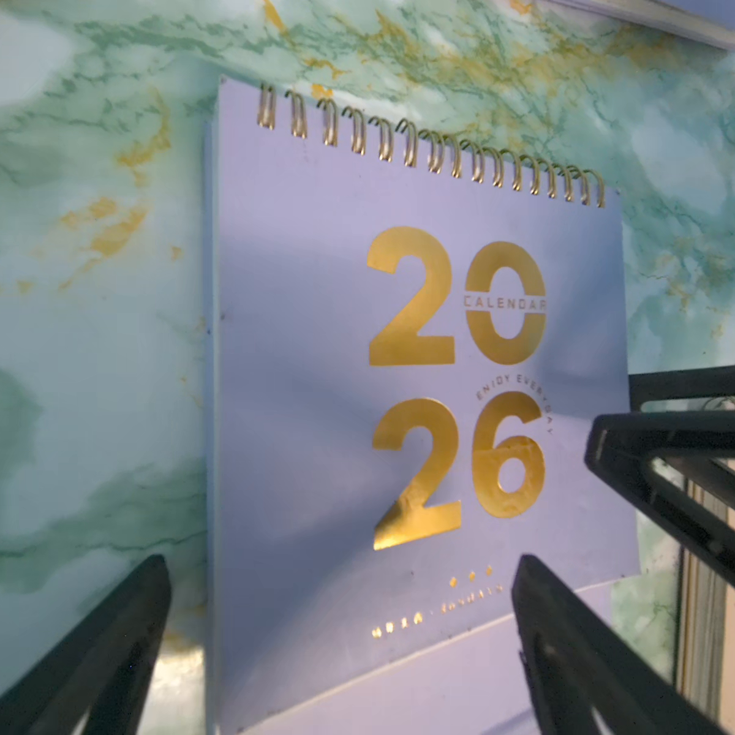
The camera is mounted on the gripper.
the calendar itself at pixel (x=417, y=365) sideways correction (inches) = right 1
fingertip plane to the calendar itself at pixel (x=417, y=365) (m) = 0.04
